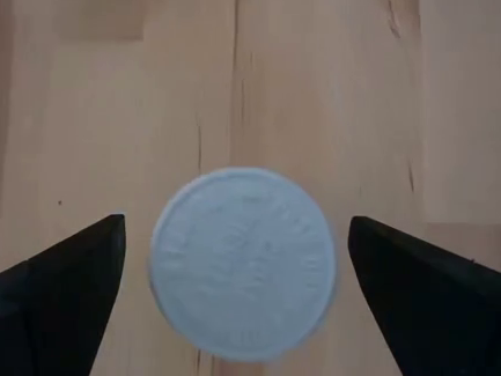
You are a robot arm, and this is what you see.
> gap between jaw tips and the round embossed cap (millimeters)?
26 mm.
